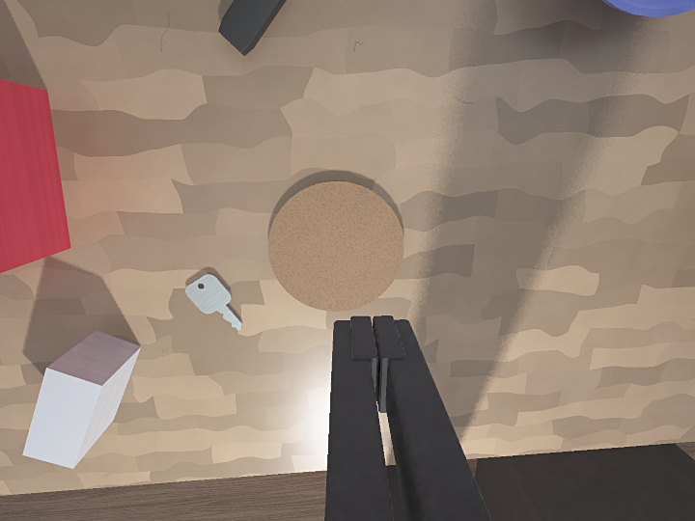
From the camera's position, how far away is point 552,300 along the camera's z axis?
0.213 metres

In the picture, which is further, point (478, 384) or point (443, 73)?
point (478, 384)

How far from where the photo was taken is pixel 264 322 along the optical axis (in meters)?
0.206

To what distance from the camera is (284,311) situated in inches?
8.03

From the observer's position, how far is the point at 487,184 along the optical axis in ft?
0.602

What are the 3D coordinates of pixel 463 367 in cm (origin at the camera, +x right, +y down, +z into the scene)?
(8.9, 8.1, 22.8)

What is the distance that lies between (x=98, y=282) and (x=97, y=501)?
1.898 metres

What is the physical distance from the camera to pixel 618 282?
8.32 inches

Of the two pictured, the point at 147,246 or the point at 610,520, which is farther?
the point at 610,520

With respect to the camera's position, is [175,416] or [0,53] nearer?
[0,53]

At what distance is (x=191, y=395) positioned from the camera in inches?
8.76

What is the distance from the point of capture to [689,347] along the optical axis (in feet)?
0.769

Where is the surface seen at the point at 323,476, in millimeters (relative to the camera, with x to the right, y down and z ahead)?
(-111, 1015, 1409)

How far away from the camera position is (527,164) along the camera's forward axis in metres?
0.181

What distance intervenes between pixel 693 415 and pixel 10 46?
53.6cm

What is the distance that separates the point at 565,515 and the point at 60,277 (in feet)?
4.765

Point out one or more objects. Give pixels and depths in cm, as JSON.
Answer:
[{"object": "block", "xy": [79, 398], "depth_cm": 17.3}, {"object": "coaster", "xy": [336, 246], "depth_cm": 18.7}, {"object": "key", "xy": [212, 297], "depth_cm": 19.5}]

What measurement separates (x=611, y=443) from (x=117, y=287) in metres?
0.414
